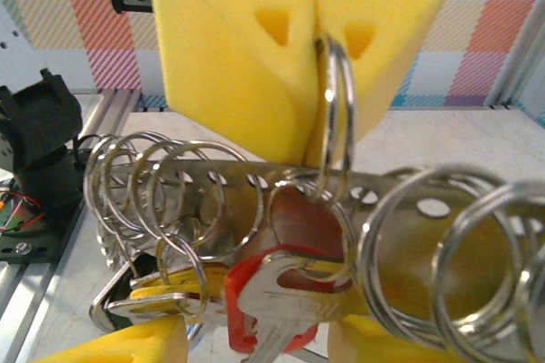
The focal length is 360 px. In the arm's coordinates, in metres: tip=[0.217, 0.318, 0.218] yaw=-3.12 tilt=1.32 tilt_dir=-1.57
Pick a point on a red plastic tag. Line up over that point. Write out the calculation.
Red plastic tag: pixel (237, 312)
Going straight down, the gripper lands at: (257, 332)
Gap right in the image ≈ -0.005 m
Gap up in the image ≈ -0.003 m
Image right, in the arm's axes = (cos(yaw), sin(yaw)) = (cos(-3.12), sin(-3.12)) = (-1.000, -0.022)
Image up, in the arm's axes = (-sin(yaw), cos(yaw)) = (0.022, -1.000)
Move = gap right * image right + gap up * image up = -0.005 * (-1.000, -0.022) + (-0.003) * (0.022, -1.000) = (0.005, 0.003) m
Goal = tip + move = (0.217, 0.318) + (0.005, 0.003) = (0.222, 0.321) m
Distance to move = sqrt(0.005^2 + 0.003^2) = 0.006 m
Lined up before the move (within 0.02 m)? 0.006 < 0.02, so yes
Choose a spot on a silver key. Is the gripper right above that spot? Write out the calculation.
Silver key: pixel (270, 311)
Going straight down, the gripper lands at: (257, 332)
Gap right in the image ≈ 0.002 m
Gap up in the image ≈ -0.004 m
Image right, in the arm's axes = (cos(yaw), sin(yaw)) = (cos(-3.12), sin(-3.12)) = (-1.000, -0.022)
Image up, in the arm's axes = (-sin(yaw), cos(yaw)) = (0.022, -1.000)
Move = gap right * image right + gap up * image up = 0.002 * (-1.000, -0.022) + (-0.004) * (0.022, -1.000) = (-0.002, 0.004) m
Goal = tip + move = (0.217, 0.318) + (-0.002, 0.004) = (0.215, 0.322) m
Distance to move = sqrt((-0.002)^2 + 0.004^2) = 0.004 m
Lined up (within 0.02 m)? 0.004 < 0.02, so yes
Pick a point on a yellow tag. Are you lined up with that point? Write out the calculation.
Yellow tag: pixel (161, 293)
Going straight down, the gripper lands at: (257, 332)
Gap right in the image ≈ -0.024 m
Gap up in the image ≈ 0.004 m
Image right, in the arm's axes = (cos(yaw), sin(yaw)) = (cos(-3.12), sin(-3.12)) = (-1.000, -0.022)
Image up, in the arm's axes = (-sin(yaw), cos(yaw)) = (0.022, -1.000)
Move = gap right * image right + gap up * image up = -0.024 * (-1.000, -0.022) + 0.004 * (0.022, -1.000) = (0.024, -0.003) m
Goal = tip + move = (0.217, 0.318) + (0.024, -0.003) = (0.241, 0.315) m
Distance to move = sqrt(0.024^2 + (-0.003)^2) = 0.024 m
Lined up (within 0.02 m)? 0.024 >= 0.02, so no
